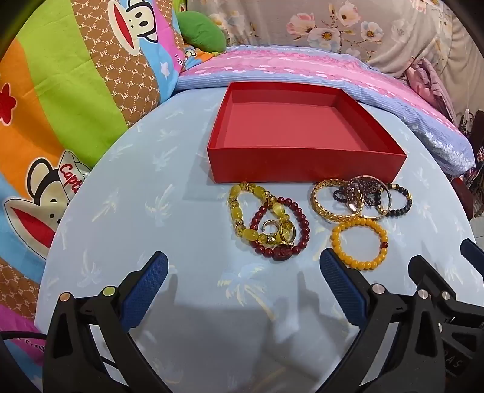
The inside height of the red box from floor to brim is 5 centimeters.
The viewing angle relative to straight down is 40 degrees.
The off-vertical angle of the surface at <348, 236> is 90 degrees.
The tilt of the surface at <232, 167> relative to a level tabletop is 88 degrees.
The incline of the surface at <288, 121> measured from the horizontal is 1 degree.
